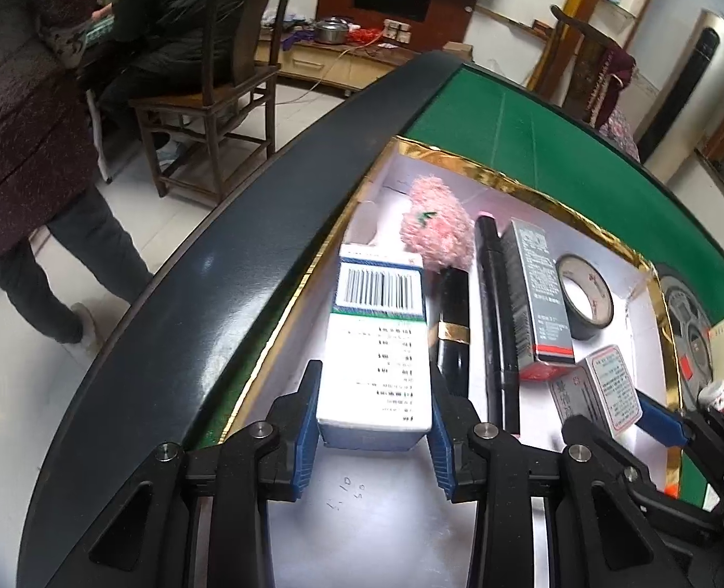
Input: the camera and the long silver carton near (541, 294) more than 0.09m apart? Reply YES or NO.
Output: YES.
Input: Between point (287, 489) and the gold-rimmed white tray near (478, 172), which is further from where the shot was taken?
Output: The gold-rimmed white tray near (478, 172).
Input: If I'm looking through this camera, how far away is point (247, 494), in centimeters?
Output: 5.4cm.
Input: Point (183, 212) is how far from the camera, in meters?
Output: 1.073m.
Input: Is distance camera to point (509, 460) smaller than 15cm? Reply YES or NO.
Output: YES.
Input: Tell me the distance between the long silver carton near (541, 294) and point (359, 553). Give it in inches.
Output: 5.8in.
